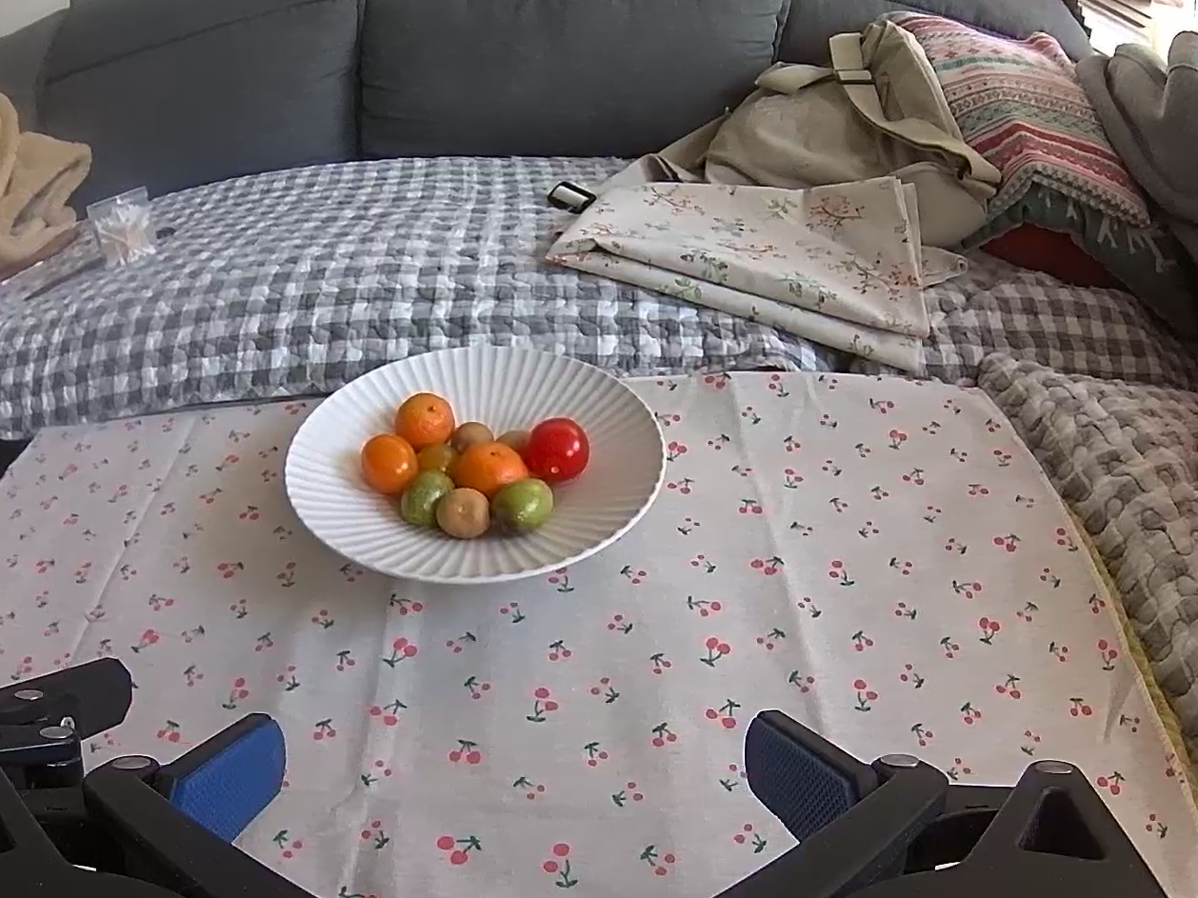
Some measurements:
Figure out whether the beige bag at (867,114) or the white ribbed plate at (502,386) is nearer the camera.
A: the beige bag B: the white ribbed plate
B
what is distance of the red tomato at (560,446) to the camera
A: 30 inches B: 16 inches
B
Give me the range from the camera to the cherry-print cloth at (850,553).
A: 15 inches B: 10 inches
A
